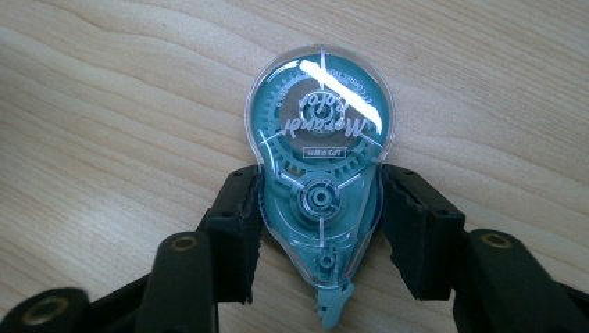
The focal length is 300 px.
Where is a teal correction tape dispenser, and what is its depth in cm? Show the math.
Pixel: (320, 107)
Edge pixels: (263, 187), (381, 187)
Span in pixels = 381 - 263 = 118 px
Actual span ≈ 3.5 cm
Distance = focal length · actual span / span in pixels = 300 · 3.5 / 118 = 8.9 cm
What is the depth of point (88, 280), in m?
0.11
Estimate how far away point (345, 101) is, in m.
0.09
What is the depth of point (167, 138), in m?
0.12
